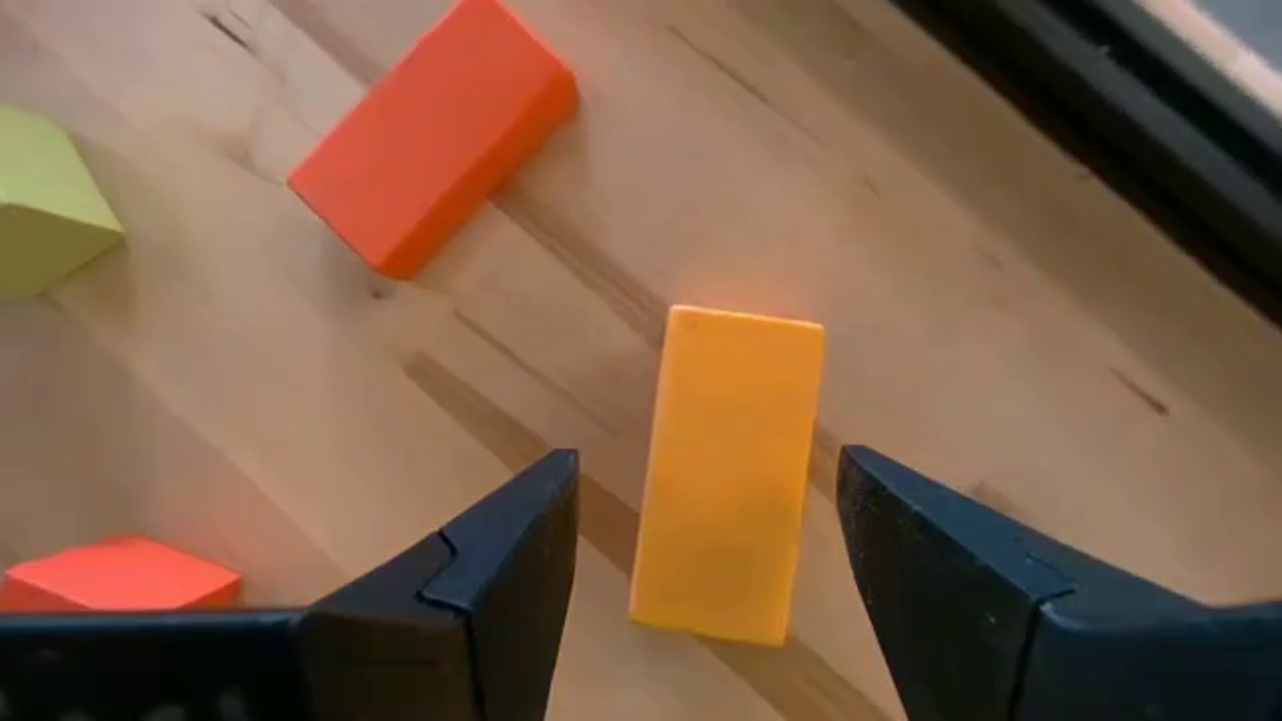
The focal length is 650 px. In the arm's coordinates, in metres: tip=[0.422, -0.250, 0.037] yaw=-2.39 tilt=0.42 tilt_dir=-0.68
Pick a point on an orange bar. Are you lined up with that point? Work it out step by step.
Orange bar: at (726, 471)
Spot straight below the gripper: (712, 465)
Error right in the picture: about 0.003 m
Error up in the picture: about -0.001 m
Picture right, in the arm's axes = (cos(yaw), sin(yaw)) = (cos(-2.39), sin(-2.39)) = (-0.731, -0.683)
Picture up, in the arm's axes = (-sin(yaw), cos(yaw)) = (0.683, -0.731)
Move = error right * picture right + error up * picture up = 0.003 * (-0.731, -0.683) + (-0.001) * (0.683, -0.731) = (-0.003, -0.001) m
New position = tip + move = (0.422, -0.250) + (-0.003, -0.001) = (0.419, -0.251) m
Length of the move = sqrt((-0.003)^2 + (-0.001)^2) = 0.003 m
Lined up (within 0.02 m)? 0.003 < 0.02, so yes
